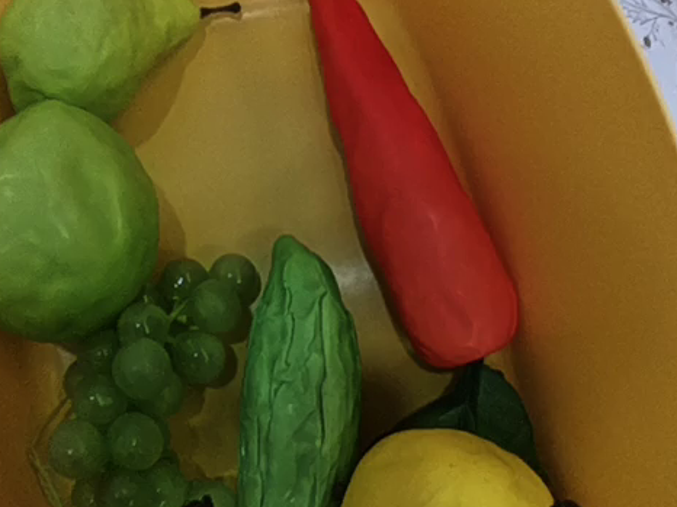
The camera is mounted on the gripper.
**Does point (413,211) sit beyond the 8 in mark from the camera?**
no

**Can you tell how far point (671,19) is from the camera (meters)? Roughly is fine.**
0.24 m, roughly.

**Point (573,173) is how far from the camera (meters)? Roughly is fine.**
I'd estimate 0.12 m.

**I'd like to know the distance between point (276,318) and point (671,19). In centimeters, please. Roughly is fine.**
Straight line: 29 cm.

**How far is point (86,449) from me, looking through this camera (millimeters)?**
It's about 128 mm away.

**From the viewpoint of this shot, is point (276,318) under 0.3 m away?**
yes

